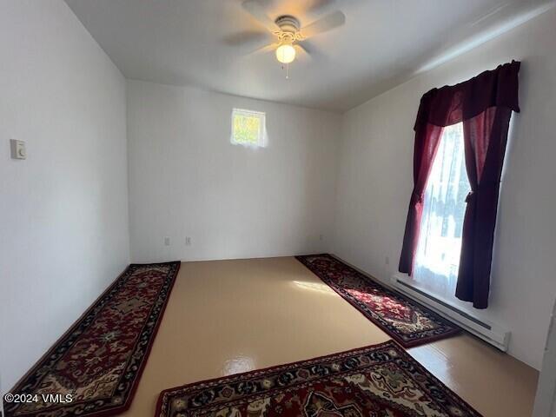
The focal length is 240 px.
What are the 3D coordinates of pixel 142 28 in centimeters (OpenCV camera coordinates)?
(-116, -155, 202)

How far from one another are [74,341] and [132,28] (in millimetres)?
2580

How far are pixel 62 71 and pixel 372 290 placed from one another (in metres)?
3.59

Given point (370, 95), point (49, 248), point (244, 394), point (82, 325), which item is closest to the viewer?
point (244, 394)

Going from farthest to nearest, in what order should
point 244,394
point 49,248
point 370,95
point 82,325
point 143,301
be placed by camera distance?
point 370,95
point 143,301
point 82,325
point 49,248
point 244,394

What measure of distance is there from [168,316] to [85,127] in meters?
1.87

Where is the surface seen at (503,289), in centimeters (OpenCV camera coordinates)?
(179, 64, 187)

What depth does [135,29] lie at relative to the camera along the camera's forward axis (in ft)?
6.66

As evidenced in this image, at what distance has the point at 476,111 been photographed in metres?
1.99

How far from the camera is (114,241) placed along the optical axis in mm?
2785

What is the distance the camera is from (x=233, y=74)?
9.30 feet

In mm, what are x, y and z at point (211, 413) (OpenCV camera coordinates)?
(-359, 1105, 1270)

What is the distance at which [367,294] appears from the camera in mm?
2742

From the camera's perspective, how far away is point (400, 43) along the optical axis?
2100mm

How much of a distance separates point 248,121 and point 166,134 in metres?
1.22

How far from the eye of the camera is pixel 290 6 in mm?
1718

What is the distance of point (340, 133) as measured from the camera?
4.17 metres

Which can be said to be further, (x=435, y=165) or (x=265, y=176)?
(x=265, y=176)

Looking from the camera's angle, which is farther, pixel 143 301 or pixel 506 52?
pixel 143 301

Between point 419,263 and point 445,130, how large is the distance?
1397 mm

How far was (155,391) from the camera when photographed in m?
1.39

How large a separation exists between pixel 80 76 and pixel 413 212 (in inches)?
134

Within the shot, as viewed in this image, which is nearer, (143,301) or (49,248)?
(49,248)
